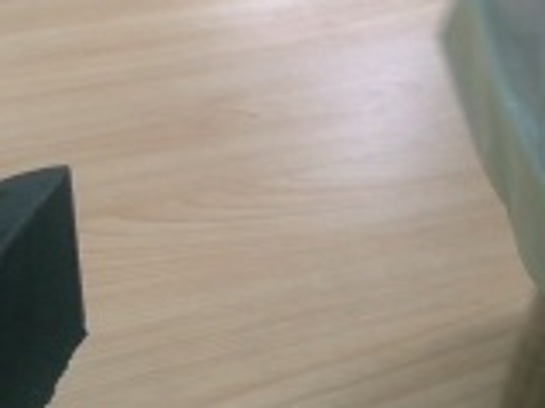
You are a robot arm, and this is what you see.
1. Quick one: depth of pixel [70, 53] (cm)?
Roughly 42.3 centimetres
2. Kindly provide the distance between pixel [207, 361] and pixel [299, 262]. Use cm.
Roughly 6.3 centimetres
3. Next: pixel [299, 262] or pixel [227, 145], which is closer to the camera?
Pixel [299, 262]
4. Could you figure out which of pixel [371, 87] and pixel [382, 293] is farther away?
Pixel [371, 87]
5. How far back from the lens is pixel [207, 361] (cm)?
Roughly 28.2 centimetres
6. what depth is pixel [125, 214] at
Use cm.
Roughly 33.4 centimetres
